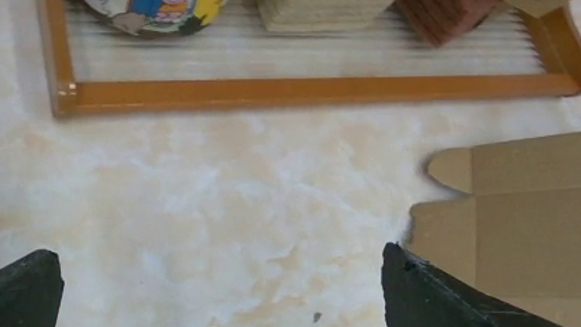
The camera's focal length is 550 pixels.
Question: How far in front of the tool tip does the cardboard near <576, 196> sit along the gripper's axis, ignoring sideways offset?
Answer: 0.158 m

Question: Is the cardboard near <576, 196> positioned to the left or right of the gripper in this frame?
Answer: right

